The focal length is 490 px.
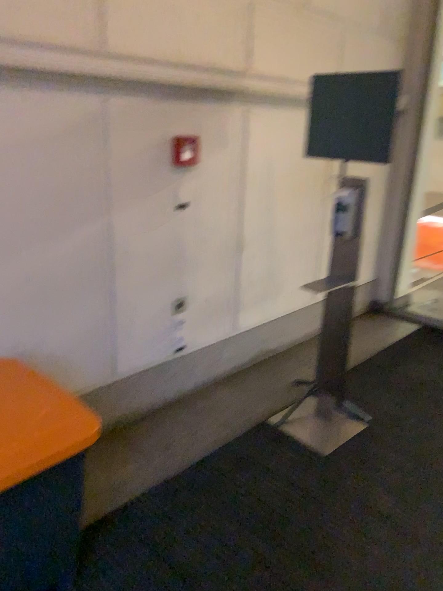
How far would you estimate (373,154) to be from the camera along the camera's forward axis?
229cm

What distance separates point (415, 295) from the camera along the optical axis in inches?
191

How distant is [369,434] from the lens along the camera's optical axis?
106 inches

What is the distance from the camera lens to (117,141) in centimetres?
220

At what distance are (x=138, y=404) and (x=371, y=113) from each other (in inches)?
74.9

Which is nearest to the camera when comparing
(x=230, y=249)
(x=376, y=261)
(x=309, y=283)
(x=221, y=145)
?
(x=221, y=145)

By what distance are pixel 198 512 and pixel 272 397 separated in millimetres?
1030

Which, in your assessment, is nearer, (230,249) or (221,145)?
(221,145)

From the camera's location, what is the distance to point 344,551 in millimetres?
1916

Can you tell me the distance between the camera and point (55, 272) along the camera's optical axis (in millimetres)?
2127

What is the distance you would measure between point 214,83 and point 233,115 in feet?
0.86

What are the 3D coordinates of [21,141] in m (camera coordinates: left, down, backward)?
(0.77, -0.57, -1.88)

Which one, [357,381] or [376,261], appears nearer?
[357,381]

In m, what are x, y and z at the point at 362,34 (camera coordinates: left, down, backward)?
(-0.98, -1.76, -3.40)

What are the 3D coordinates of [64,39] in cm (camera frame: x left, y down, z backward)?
(60, -97, -190)

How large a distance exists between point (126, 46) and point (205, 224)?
38.6 inches

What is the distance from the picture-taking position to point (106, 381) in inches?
98.7

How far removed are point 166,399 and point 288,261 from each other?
130cm

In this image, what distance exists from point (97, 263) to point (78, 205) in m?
0.29

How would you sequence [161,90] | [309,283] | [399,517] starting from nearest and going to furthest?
[399,517], [161,90], [309,283]

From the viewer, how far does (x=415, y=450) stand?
2.56 metres

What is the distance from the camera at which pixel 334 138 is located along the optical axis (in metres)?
2.42
